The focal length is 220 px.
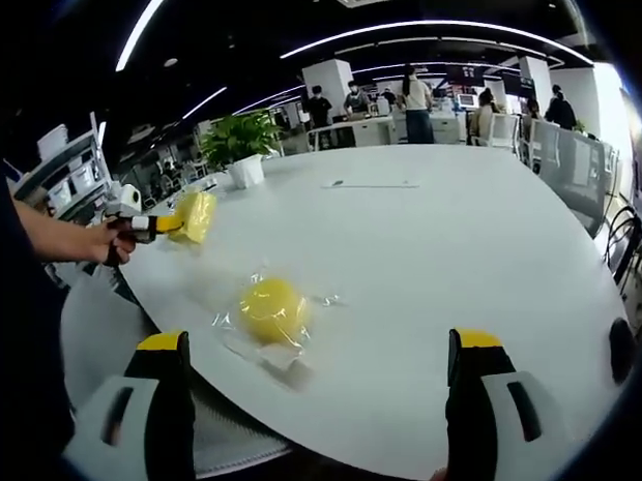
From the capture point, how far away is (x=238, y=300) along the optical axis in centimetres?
31.1

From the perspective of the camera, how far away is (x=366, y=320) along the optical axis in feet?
0.780

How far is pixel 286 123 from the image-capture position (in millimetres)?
5445

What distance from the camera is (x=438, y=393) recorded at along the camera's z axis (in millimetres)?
140

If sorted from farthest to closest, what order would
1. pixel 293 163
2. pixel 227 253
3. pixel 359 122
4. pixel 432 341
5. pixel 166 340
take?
pixel 359 122 > pixel 293 163 > pixel 227 253 > pixel 432 341 > pixel 166 340

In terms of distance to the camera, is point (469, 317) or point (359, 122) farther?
point (359, 122)

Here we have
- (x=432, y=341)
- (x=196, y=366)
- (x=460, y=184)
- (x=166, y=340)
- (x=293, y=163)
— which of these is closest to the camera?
(x=166, y=340)

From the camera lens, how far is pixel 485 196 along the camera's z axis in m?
0.417

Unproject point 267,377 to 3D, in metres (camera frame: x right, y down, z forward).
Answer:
(-0.056, 0.146, 0.195)

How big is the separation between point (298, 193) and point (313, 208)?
0.505 feet

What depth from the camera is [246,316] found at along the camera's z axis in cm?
23.8

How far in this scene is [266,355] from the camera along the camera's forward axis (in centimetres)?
21.3

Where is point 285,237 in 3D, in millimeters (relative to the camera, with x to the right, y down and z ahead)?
(-74, -6, 449)

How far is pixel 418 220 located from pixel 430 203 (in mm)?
88

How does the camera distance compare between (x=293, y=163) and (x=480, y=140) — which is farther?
(x=480, y=140)

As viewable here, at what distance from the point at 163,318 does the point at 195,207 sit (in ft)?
0.687

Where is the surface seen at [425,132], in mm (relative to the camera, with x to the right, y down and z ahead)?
(1276, -1314, 2223)

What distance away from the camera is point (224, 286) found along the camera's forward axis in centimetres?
34.9

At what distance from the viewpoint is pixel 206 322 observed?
27.9cm

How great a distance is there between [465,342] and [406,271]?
215mm

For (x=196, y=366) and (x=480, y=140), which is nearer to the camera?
(x=196, y=366)

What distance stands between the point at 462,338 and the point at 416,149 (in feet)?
3.403

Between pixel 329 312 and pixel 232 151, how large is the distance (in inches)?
30.75
